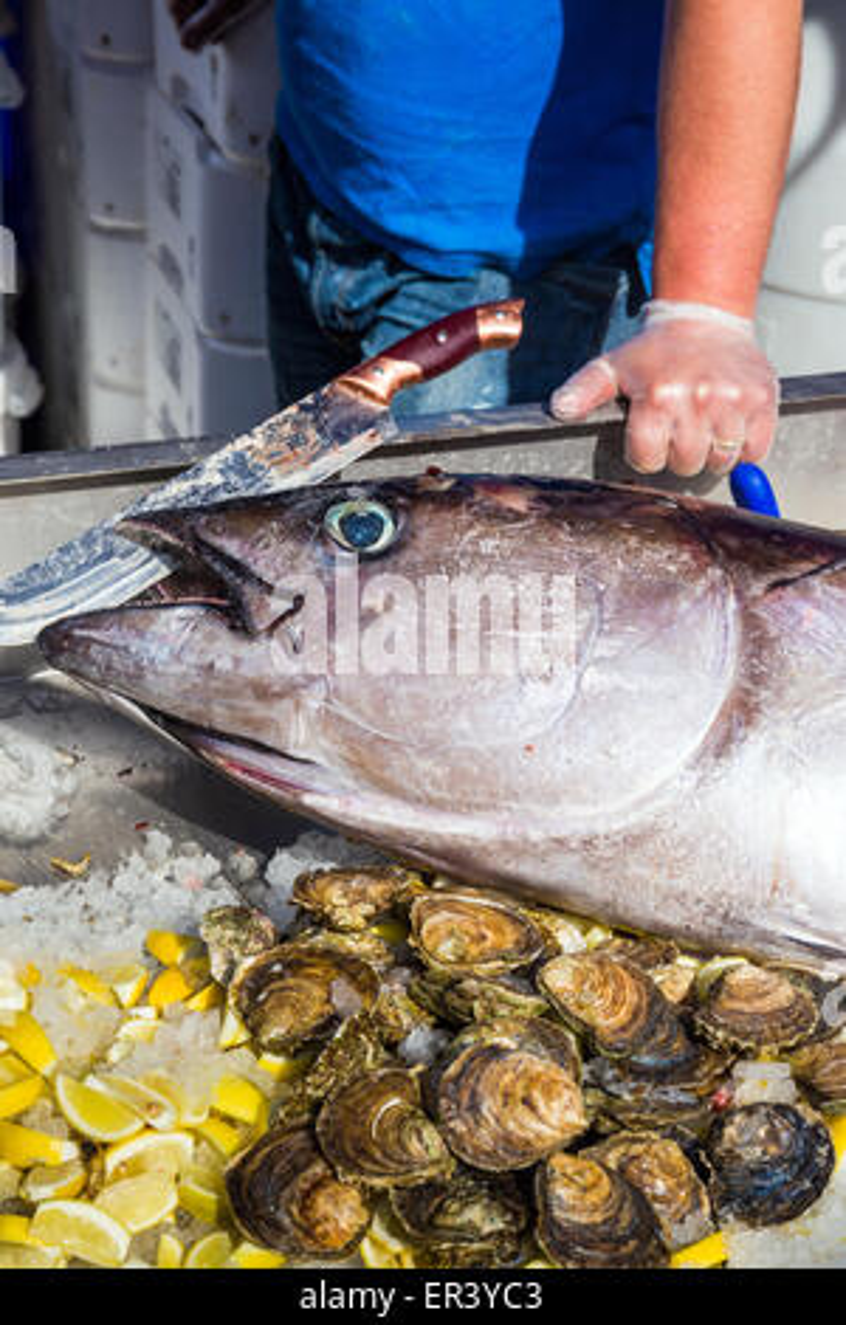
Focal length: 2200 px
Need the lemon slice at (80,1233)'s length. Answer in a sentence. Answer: Measured end to end, the lemon slice at (80,1233) is approximately 2.1 in.
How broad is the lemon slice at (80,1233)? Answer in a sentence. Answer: For the lemon slice at (80,1233), the width is 1.2 in.
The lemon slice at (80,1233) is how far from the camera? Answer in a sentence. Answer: The lemon slice at (80,1233) is at a depth of 47.1 in.
